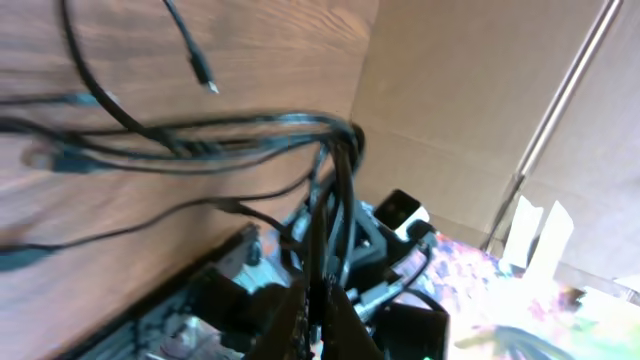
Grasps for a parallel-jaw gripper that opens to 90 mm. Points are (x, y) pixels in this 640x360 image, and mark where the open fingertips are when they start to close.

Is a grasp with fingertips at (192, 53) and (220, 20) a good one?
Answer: No

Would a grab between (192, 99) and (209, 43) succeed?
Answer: Yes

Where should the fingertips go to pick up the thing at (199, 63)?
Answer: [[181, 92], [209, 43]]

